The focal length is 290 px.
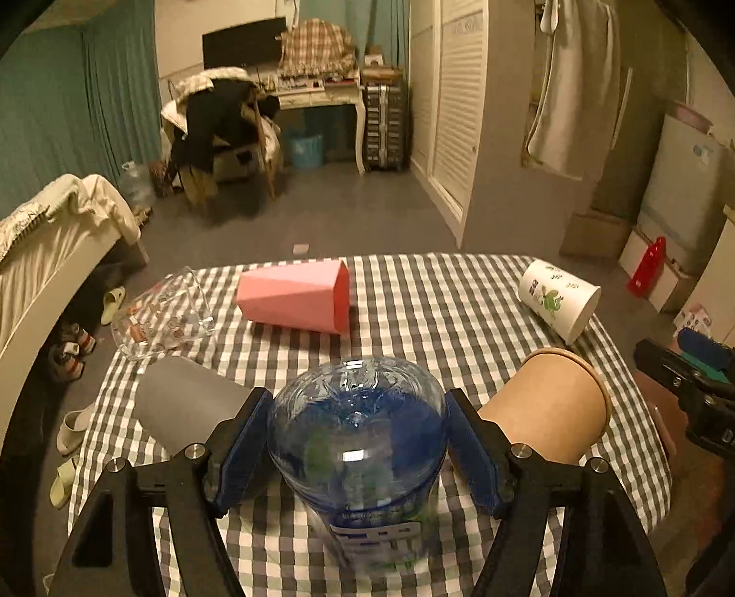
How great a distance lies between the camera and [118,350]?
24.4 cm

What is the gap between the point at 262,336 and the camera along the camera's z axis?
269 mm

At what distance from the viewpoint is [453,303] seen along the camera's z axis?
309 mm

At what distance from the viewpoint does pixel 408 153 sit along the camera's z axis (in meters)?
2.193

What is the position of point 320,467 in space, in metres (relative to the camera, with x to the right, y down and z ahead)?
(-0.013, 0.049, 0.074)

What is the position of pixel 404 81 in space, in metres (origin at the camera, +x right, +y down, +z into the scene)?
(0.299, -1.695, 1.830)

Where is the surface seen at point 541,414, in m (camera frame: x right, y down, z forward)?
(0.097, 0.062, 0.133)

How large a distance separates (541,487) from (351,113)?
2.549 meters

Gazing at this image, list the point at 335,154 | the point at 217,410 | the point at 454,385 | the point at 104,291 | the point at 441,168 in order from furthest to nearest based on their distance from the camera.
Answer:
the point at 335,154 > the point at 441,168 > the point at 104,291 > the point at 454,385 > the point at 217,410

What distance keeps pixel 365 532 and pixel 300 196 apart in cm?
196.7

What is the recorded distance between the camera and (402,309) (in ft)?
0.989

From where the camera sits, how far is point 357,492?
7.1 centimetres

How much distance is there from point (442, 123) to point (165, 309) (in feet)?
5.833

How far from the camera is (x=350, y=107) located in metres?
2.014

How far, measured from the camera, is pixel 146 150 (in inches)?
83.01

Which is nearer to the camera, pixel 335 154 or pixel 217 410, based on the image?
pixel 217 410

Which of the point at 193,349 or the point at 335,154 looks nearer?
the point at 193,349

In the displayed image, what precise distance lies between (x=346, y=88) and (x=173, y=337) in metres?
2.120

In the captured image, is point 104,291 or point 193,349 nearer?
point 193,349

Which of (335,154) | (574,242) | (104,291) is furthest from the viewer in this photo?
(335,154)

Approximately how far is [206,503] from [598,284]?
174.1cm

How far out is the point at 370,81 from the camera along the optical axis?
5.702ft

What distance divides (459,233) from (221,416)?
136.2cm
